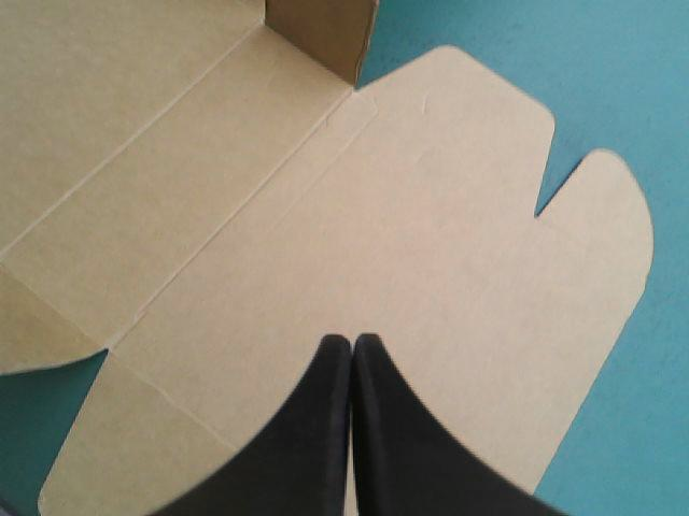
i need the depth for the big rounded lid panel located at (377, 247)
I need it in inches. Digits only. 16.0
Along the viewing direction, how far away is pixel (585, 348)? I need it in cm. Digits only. 40.1
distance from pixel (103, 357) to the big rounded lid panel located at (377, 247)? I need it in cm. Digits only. 20.4
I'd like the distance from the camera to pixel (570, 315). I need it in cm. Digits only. 40.8
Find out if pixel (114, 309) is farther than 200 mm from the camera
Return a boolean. true
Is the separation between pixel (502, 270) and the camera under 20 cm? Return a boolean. false
